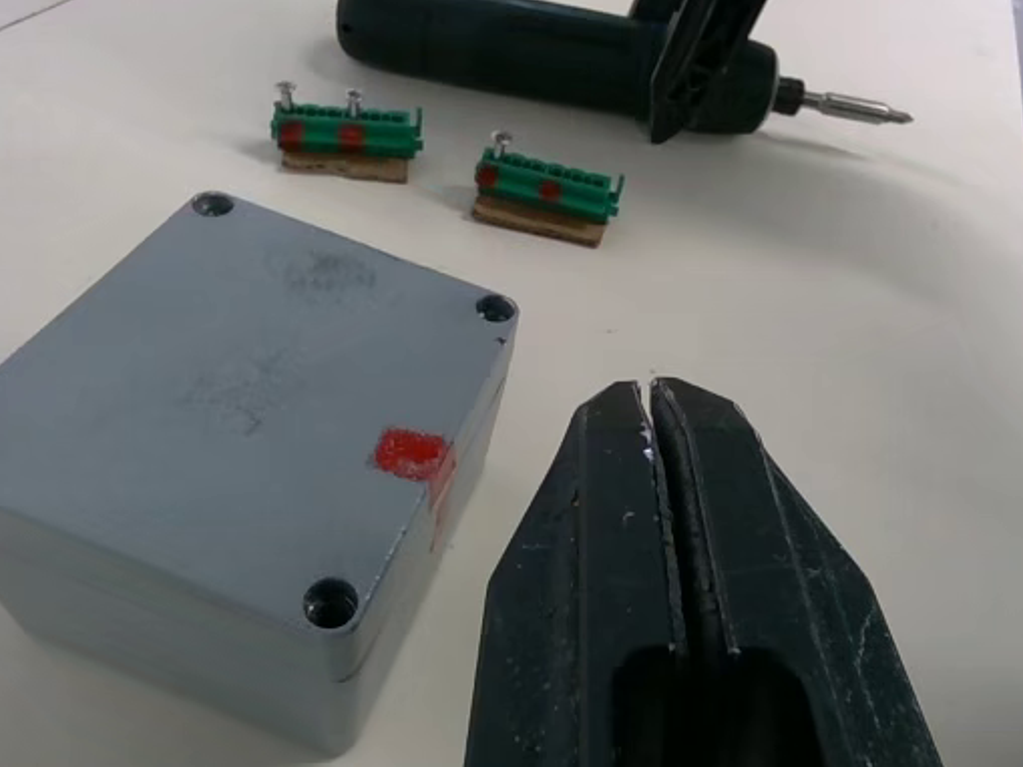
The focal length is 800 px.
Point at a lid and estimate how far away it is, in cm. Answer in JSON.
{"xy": [220, 376], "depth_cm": 13.7}
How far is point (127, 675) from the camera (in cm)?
14.9
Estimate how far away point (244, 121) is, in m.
0.276
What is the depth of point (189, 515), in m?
0.118
